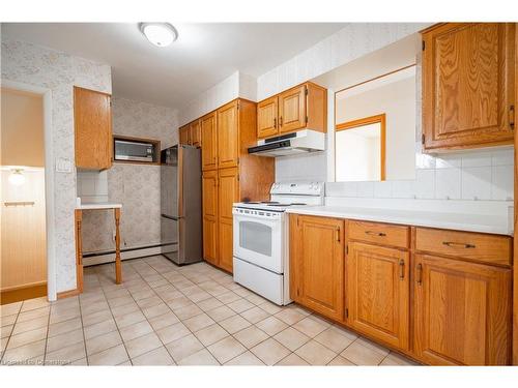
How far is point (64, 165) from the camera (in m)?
2.375
